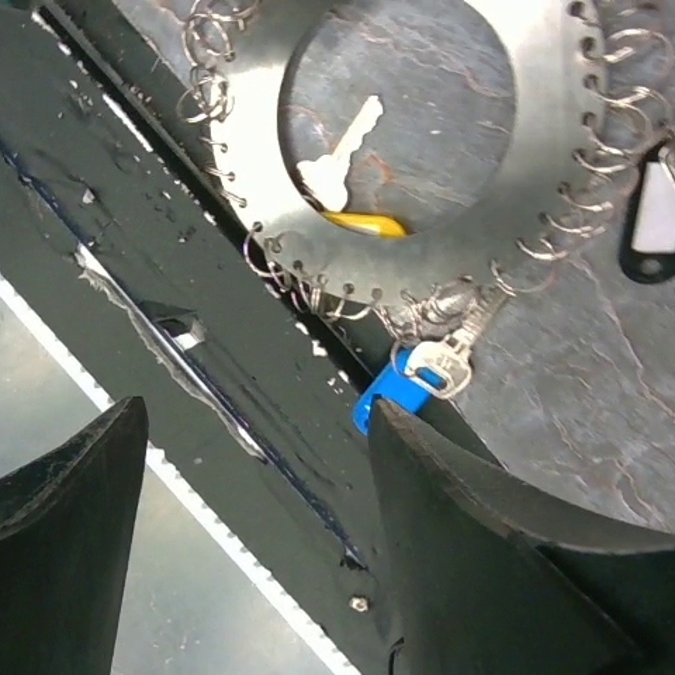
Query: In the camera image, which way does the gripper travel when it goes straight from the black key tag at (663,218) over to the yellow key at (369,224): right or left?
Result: left
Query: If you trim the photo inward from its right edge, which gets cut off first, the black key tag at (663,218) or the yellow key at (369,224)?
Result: the black key tag
